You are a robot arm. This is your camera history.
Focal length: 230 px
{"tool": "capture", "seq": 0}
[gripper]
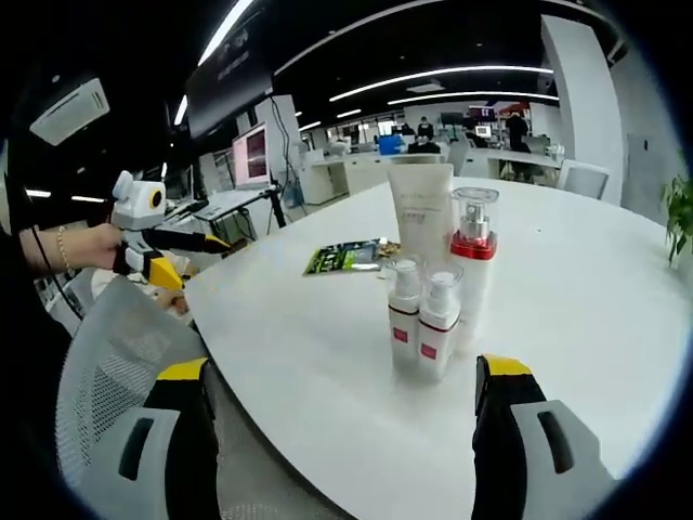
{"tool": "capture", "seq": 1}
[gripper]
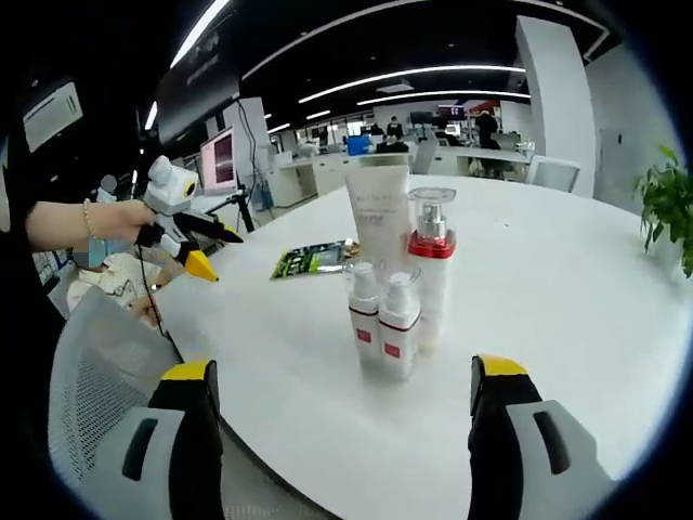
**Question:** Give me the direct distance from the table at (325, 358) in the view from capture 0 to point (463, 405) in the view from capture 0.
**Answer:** Best guess: 6.5 inches.

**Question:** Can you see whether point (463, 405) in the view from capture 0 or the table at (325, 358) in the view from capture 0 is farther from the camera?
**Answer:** I'd go with the table at (325, 358) in the view from capture 0.

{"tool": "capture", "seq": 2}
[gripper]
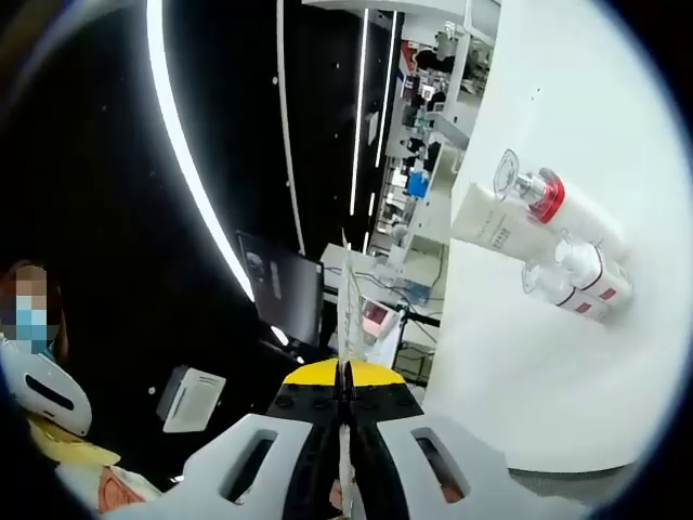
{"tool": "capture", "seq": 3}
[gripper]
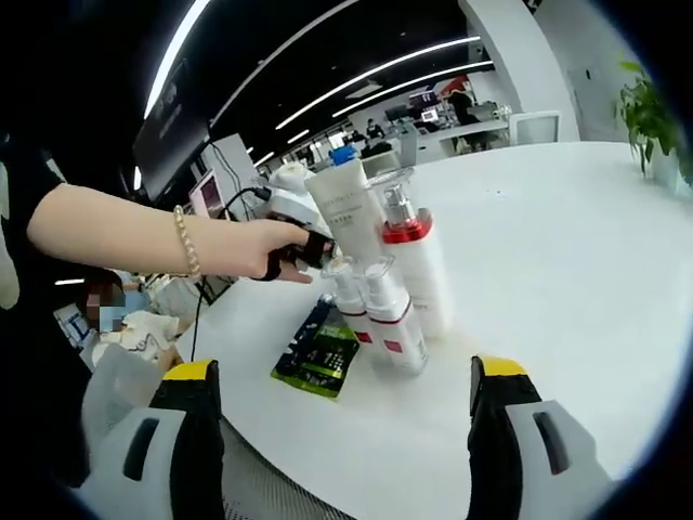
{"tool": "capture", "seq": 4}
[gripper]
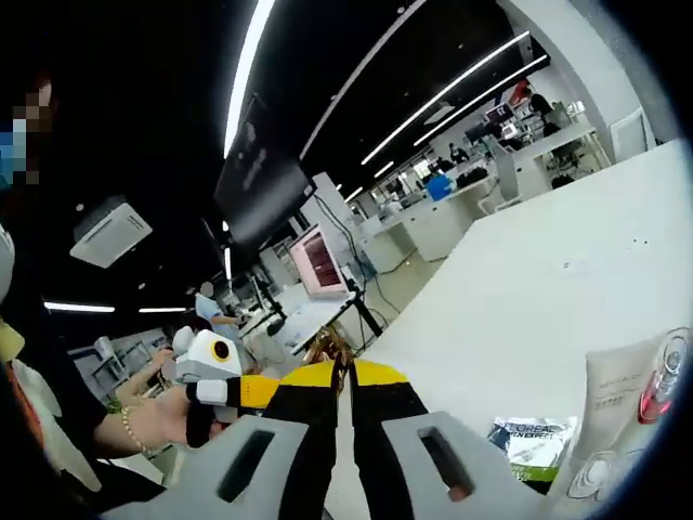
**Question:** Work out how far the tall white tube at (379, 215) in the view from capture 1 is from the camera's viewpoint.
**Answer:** Estimated at 7.7 inches.

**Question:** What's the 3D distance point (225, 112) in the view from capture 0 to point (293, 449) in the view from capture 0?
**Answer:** Roughly 36.5 inches in a straight line.

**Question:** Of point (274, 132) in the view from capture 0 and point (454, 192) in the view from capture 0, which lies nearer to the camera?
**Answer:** Point (454, 192) in the view from capture 0 is the nearer one.

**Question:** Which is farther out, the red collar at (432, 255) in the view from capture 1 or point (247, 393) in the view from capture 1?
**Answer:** Point (247, 393) in the view from capture 1 is more distant.

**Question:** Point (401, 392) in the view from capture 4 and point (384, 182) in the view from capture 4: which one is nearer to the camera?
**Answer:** It's point (401, 392) in the view from capture 4.

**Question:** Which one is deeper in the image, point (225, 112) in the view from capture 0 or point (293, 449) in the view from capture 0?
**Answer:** I'd go with point (225, 112) in the view from capture 0.

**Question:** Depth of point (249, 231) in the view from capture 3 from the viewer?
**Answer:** Point (249, 231) in the view from capture 3 sits about 8.8 inches away.

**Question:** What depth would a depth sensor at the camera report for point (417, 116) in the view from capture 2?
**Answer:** Maybe 170.4 inches.

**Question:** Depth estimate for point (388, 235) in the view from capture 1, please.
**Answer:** 7.9 inches from the camera.

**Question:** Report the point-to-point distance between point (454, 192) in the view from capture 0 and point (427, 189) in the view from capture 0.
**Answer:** Just about 0.9 inches.

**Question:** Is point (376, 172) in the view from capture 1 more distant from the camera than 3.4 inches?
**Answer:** yes

